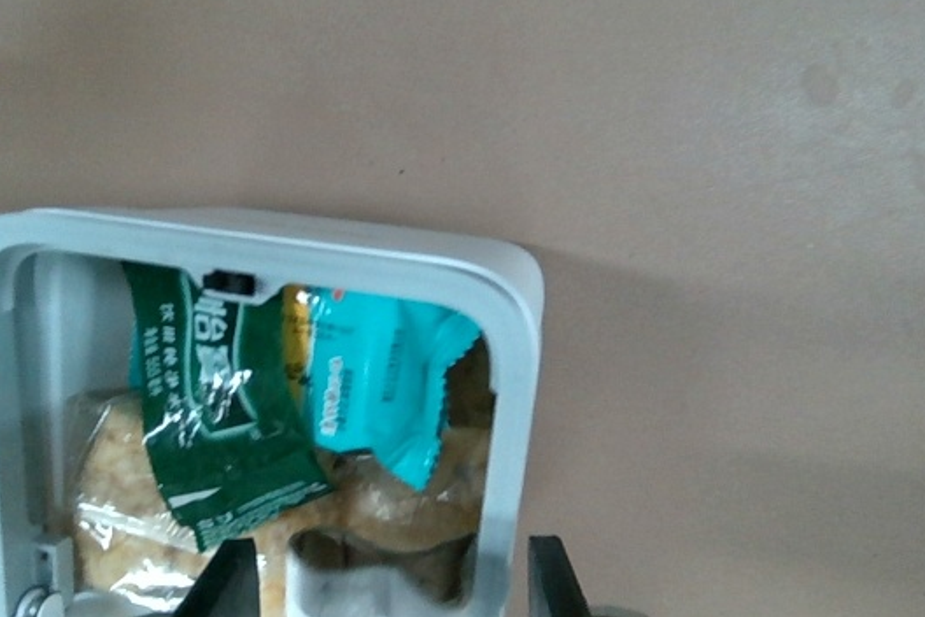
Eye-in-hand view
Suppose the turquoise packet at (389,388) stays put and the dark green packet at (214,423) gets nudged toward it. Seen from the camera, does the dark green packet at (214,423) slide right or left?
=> Right
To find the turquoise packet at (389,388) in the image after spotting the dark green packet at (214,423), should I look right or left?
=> Right
